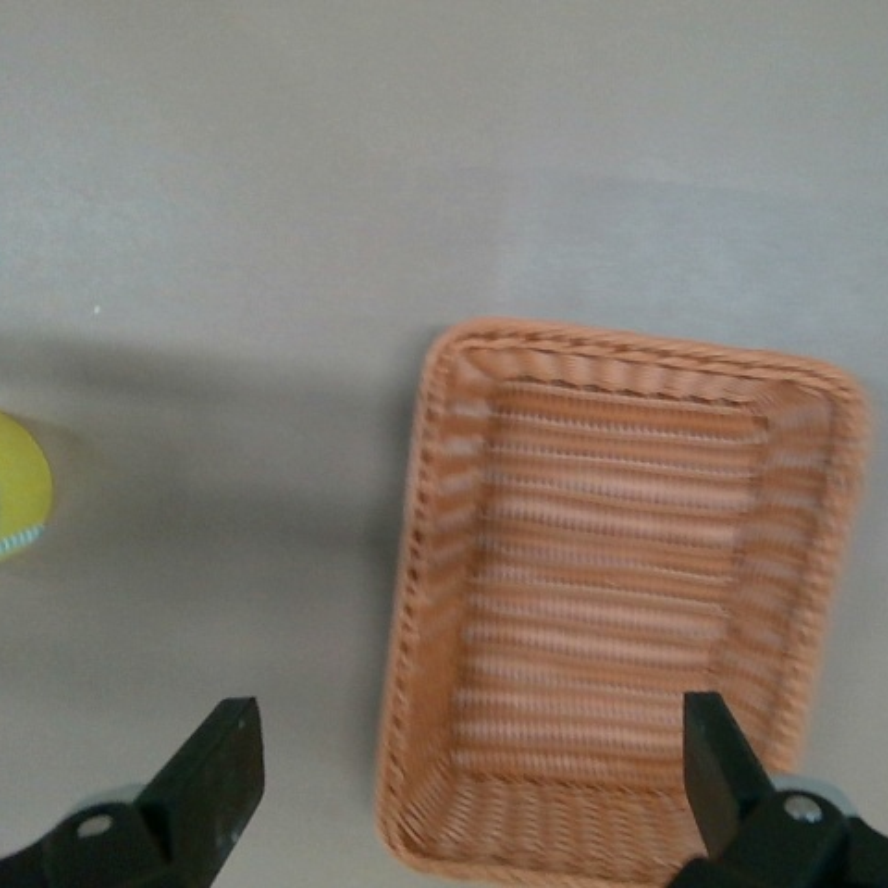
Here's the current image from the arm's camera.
- gripper left of the basket located at (629,509)?
A: Yes
B: No
- A
- i'm wondering: would 10 cm forward take the fingertips past the basket located at (629,509)?
A: No
B: Yes
- A
